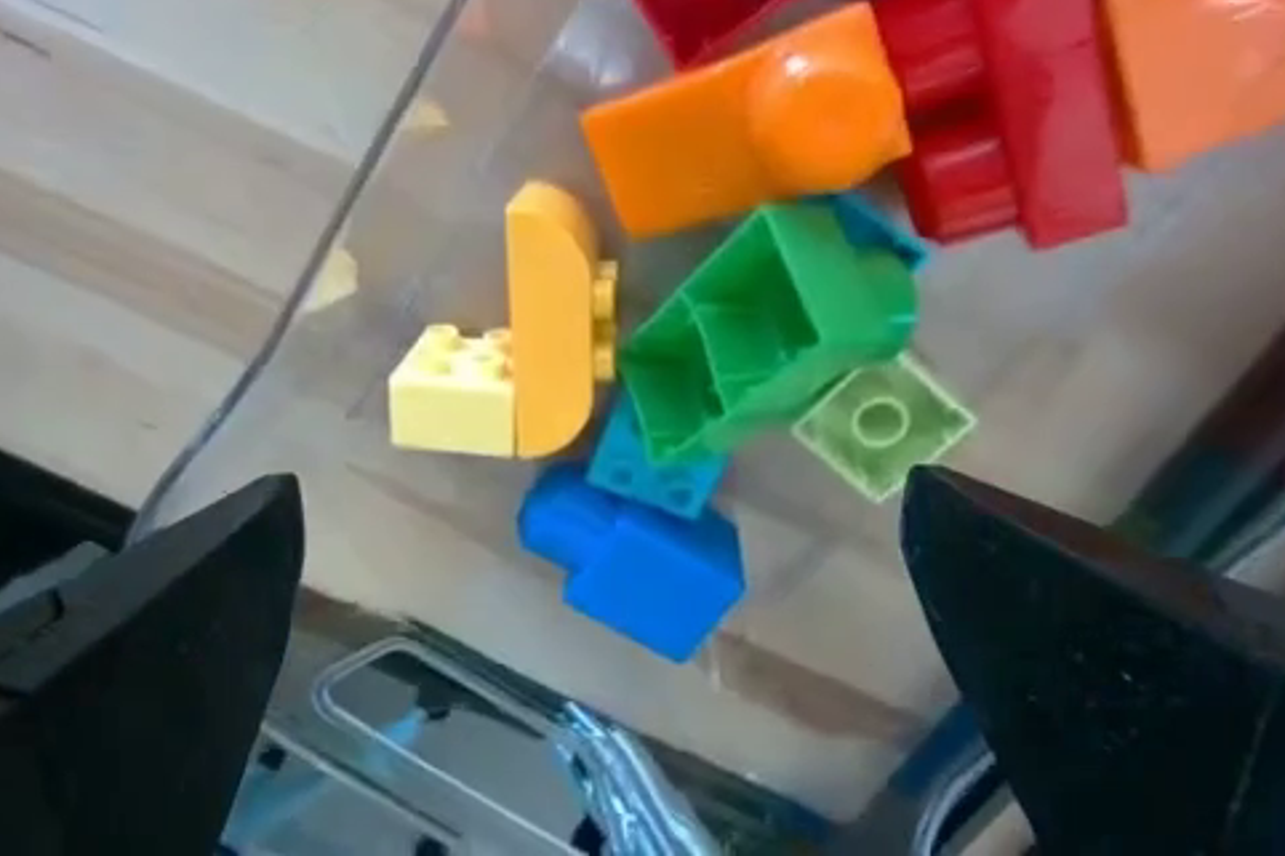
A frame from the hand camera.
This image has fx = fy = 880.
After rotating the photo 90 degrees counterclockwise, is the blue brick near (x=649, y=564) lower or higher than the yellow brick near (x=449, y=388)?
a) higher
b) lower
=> a
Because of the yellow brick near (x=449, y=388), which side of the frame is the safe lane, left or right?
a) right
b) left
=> a
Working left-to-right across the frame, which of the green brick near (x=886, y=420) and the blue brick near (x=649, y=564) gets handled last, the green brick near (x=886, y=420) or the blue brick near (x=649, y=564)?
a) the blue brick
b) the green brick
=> b
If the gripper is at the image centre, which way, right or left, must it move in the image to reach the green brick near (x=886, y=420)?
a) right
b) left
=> a
